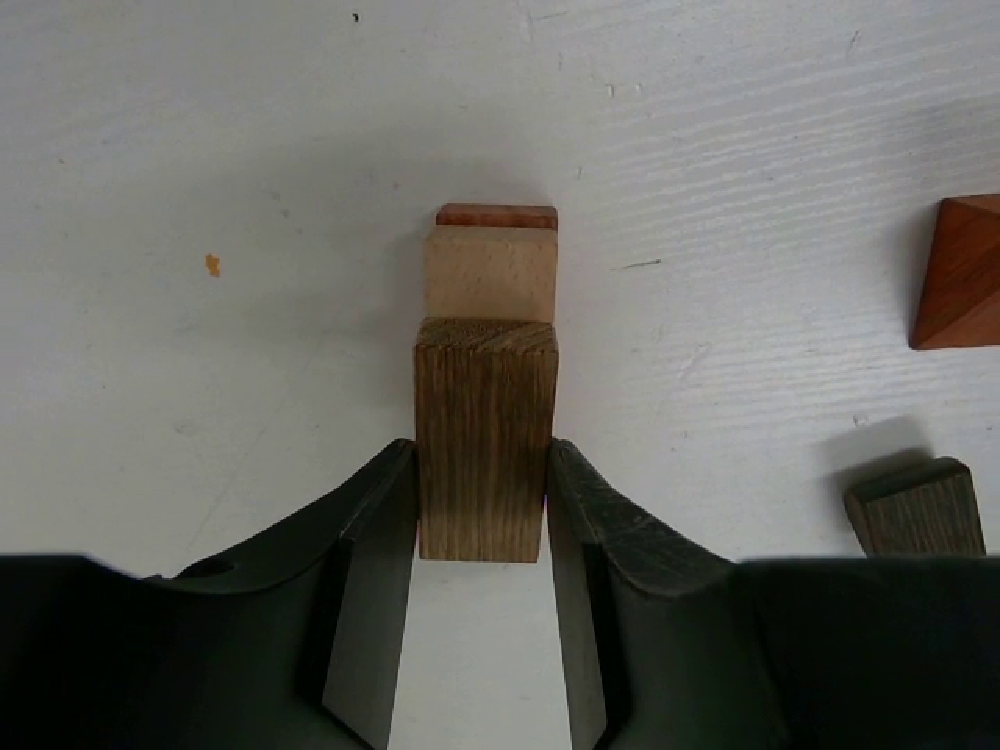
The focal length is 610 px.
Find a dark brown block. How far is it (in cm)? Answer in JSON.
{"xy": [485, 371], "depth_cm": 12.8}
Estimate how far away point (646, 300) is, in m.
0.167
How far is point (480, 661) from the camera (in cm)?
23.6
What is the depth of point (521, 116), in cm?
14.8
